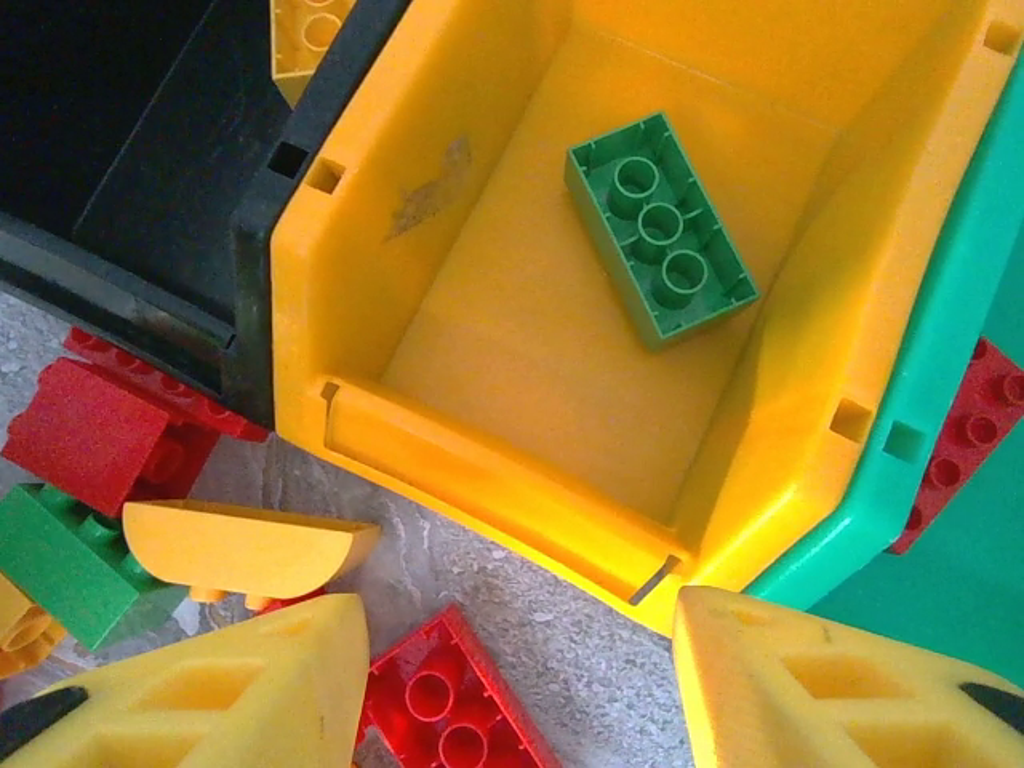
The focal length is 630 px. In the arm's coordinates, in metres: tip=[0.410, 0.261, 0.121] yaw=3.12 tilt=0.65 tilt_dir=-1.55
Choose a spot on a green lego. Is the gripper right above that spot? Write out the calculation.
Green lego: pixel (69, 560)
Spot straight below the gripper: (530, 567)
Offset right in the picture: about -0.123 m
Offset up in the picture: about 0.006 m
Picture right, in the arm's axes = (cos(yaw), sin(yaw)) = (cos(3.12), sin(3.12)) = (-1.000, 0.022)
Picture up, in the arm's axes = (-sin(yaw), cos(yaw)) = (-0.022, -1.000)
Move = offset right * picture right + offset up * picture up = -0.123 * (-1.000, 0.022) + 0.006 * (-0.022, -1.000) = (0.123, -0.009) m
Target = tip + move = (0.410, 0.261) + (0.123, -0.009) = (0.533, 0.252) m
Length of the move = sqrt(0.123^2 + (-0.009)^2) = 0.123 m
Lined up (within 0.02 m)? 0.123 >= 0.02, so no
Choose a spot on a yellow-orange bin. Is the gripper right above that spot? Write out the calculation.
Yellow-orange bin: pixel (460, 359)
Spot straight below the gripper: (530, 567)
Offset right in the picture: about -0.020 m
Offset up in the picture: about 0.065 m
Picture right, in the arm's axes = (cos(yaw), sin(yaw)) = (cos(3.12), sin(3.12)) = (-1.000, 0.022)
Picture up, in the arm's axes = (-sin(yaw), cos(yaw)) = (-0.022, -1.000)
Move = offset right * picture right + offset up * picture up = -0.020 * (-1.000, 0.022) + 0.065 * (-0.022, -1.000) = (0.019, -0.065) m
Target = tip + move = (0.410, 0.261) + (0.019, -0.065) = (0.429, 0.196) m
Length of the move = sqrt(0.019^2 + (-0.065)^2) = 0.068 m
Lined up (within 0.02 m)? 0.068 >= 0.02, so no
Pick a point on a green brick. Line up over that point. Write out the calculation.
Green brick: pixel (677, 271)
Spot straight below the gripper: (530, 567)
Offset right in the picture: about 0.047 m
Offset up in the picture: about 0.087 m
Picture right, in the arm's axes = (cos(yaw), sin(yaw)) = (cos(3.12), sin(3.12)) = (-1.000, 0.022)
Picture up, in the arm's axes = (-sin(yaw), cos(yaw)) = (-0.022, -1.000)
Move = offset right * picture right + offset up * picture up = 0.047 * (-1.000, 0.022) + 0.087 * (-0.022, -1.000) = (-0.049, -0.086) m
Target = tip + move = (0.410, 0.261) + (-0.049, -0.086) = (0.361, 0.175) m
Length of the move = sqrt((-0.049)^2 + (-0.086)^2) = 0.099 m
Lined up before the move (within 0.02 m)? 0.099 >= 0.02, so no
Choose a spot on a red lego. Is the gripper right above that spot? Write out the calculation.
Red lego: pixel (986, 408)
Spot straight below the gripper: (530, 567)
Offset right in the picture: about 0.129 m
Offset up in the picture: about 0.042 m
Picture right, in the arm's axes = (cos(yaw), sin(yaw)) = (cos(3.12), sin(3.12)) = (-1.000, 0.022)
Picture up, in the arm's axes = (-sin(yaw), cos(yaw)) = (-0.022, -1.000)
Move = offset right * picture right + offset up * picture up = 0.129 * (-1.000, 0.022) + 0.042 * (-0.022, -1.000) = (-0.130, -0.039) m
Target = tip + move = (0.410, 0.261) + (-0.130, -0.039) = (0.280, 0.222) m
Length of the move = sqrt((-0.130)^2 + (-0.039)^2) = 0.136 m
Lined up (within 0.02 m)? 0.136 >= 0.02, so no
